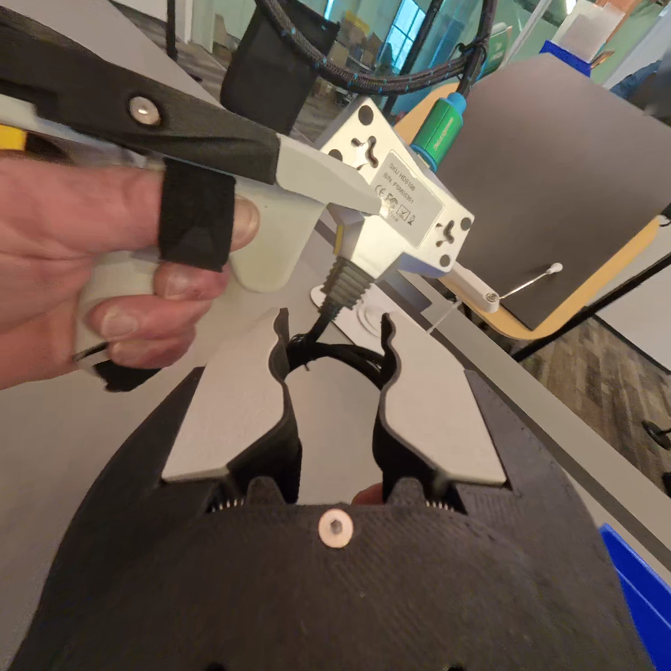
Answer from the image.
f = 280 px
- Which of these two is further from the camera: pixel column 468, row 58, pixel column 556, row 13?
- pixel column 556, row 13
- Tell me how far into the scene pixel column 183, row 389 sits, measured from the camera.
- 8.2 cm
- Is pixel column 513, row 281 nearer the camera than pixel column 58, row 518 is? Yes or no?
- no
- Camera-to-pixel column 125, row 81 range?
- 7.0 cm
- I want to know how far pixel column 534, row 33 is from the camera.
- 405.7 cm
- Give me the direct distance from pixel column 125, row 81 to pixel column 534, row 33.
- 654.5 cm
